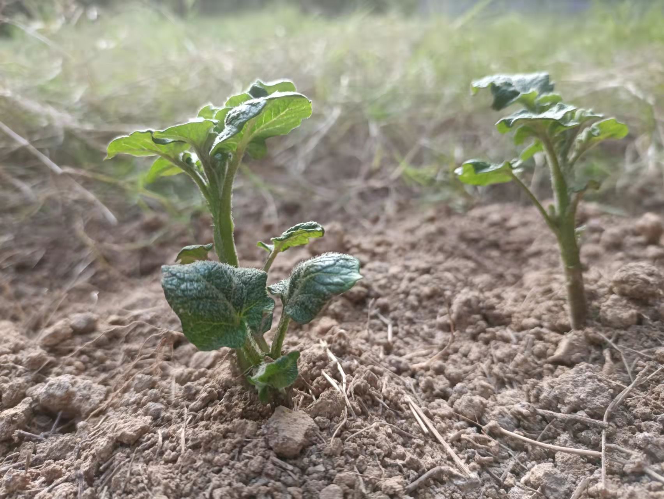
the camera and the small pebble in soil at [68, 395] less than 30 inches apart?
Yes.

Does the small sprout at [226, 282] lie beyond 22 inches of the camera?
No.

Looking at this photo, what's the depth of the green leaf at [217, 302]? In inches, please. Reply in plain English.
Close to 11.1 inches.

